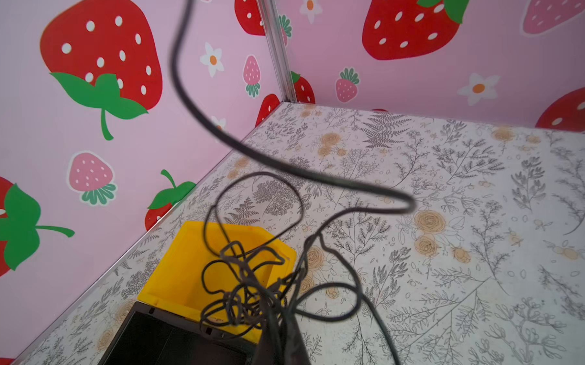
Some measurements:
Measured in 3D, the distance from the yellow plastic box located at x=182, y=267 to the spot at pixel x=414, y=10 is 59.7 centimeters.
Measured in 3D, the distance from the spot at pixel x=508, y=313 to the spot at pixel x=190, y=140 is 60.6 centimeters.
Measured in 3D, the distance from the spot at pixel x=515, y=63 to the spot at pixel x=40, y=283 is 91.8 centimeters.
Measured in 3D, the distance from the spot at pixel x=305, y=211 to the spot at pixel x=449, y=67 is 39.8 centimeters.
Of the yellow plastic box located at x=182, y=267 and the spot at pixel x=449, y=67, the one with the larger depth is the spot at pixel x=449, y=67.
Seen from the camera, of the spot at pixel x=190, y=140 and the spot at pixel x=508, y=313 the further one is the spot at pixel x=190, y=140.
